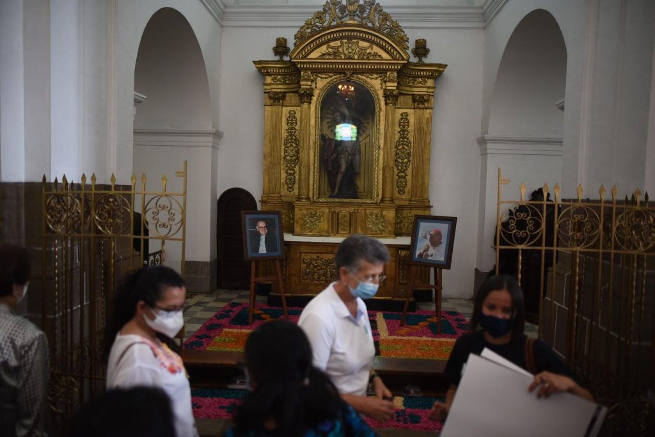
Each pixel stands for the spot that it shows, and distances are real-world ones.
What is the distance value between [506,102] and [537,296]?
10.2ft

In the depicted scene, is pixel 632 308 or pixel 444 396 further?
pixel 444 396

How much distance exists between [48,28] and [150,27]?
3648mm

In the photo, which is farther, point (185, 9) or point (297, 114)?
point (297, 114)

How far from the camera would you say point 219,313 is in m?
7.18

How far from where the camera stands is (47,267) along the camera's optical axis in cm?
379

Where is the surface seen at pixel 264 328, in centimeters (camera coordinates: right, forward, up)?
(-20, 155, -35)

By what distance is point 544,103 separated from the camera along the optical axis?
26.0 feet

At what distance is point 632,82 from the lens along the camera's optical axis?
405 centimetres

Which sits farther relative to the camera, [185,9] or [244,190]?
[244,190]

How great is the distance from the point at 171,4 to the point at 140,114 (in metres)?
2.61

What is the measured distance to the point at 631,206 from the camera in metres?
3.12

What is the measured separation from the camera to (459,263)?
28.6 feet

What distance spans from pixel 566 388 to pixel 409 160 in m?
6.64

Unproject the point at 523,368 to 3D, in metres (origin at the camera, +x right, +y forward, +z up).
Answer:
(0.85, 2.13, -0.65)

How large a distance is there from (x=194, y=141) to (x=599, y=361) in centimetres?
683

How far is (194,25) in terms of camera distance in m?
7.32

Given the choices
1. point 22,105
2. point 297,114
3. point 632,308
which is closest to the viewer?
point 632,308

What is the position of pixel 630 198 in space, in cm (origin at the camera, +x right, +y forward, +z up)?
(252, 406, 16)

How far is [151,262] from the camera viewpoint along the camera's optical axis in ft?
22.0

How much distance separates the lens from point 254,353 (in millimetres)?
1488

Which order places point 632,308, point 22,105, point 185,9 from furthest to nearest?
point 185,9
point 22,105
point 632,308

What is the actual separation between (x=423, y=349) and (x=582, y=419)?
3.80m
